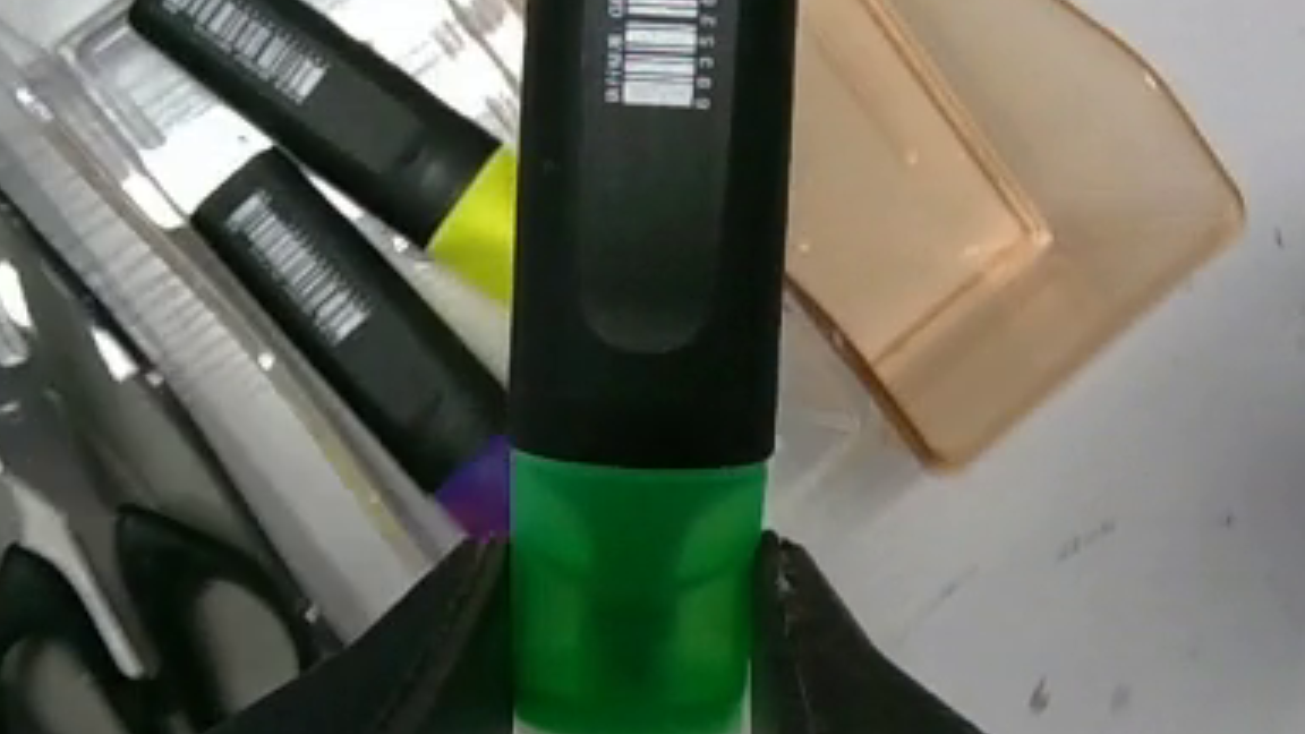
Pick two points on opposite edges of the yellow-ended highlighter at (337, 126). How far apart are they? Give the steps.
Physical size ≈ 2.7 cm
Opposite edges: (307, 168), (387, 57)
Size in pixels = √((387 - 307)² + (168 - 57)²) = 137 px
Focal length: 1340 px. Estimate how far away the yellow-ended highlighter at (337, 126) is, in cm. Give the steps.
Depth = focal length · physical size / size in pixels = 1340 · 2.7 / 137 = 26.4 cm
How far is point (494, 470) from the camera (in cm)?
26.9
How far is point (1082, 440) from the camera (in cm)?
31.6
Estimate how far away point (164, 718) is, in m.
0.267
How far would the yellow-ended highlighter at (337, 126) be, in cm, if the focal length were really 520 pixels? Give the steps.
Depth = focal length · physical size / size in pixels = 520 · 2.7 / 137 = 10.2 cm
